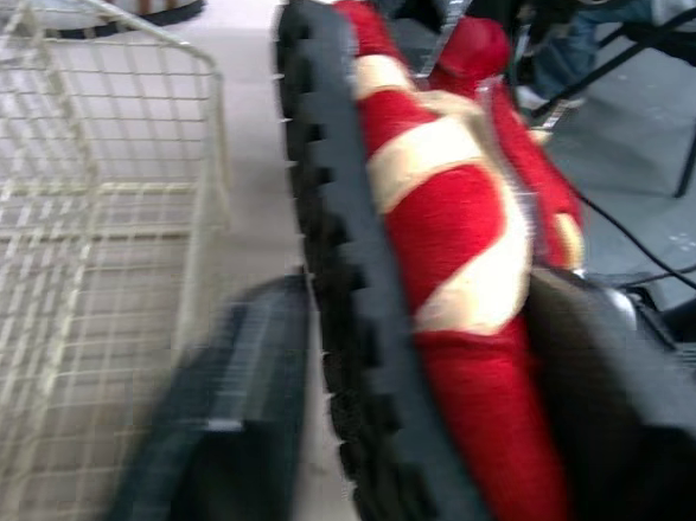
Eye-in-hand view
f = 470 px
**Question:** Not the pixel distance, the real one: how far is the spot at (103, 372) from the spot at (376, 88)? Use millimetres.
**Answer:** They're about 192 millimetres apart.

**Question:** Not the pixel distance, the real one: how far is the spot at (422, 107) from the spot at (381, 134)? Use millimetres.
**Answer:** They're about 14 millimetres apart.

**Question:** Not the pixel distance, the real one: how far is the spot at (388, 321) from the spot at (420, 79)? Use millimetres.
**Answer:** They're about 74 millimetres apart.

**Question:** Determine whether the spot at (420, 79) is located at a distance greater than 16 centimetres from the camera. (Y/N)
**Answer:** N

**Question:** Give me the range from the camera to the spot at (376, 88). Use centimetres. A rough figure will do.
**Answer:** It's about 9 centimetres away.

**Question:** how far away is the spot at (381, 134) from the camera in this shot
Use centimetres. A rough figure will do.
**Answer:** I'd estimate 9 centimetres.

